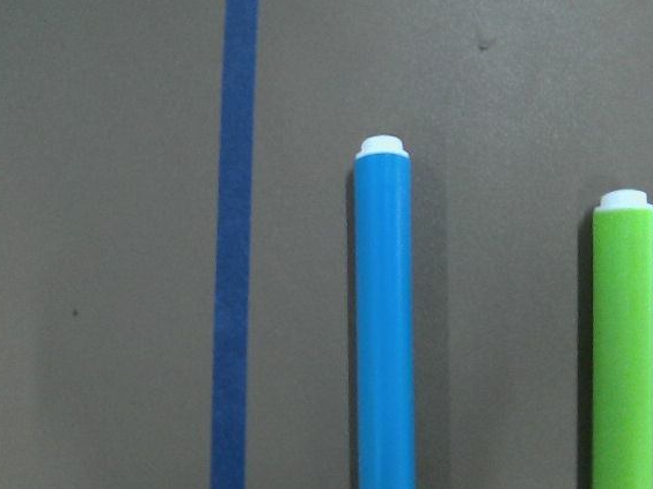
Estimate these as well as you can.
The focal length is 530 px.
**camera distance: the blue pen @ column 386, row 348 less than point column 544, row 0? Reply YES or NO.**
YES.

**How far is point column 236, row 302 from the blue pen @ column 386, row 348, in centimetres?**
4.7cm.

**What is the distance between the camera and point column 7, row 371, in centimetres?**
16.0cm.

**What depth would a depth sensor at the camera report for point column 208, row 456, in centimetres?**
15.5cm.

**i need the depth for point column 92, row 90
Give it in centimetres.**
16.8cm.

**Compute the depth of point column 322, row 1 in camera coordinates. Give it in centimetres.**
16.7cm.

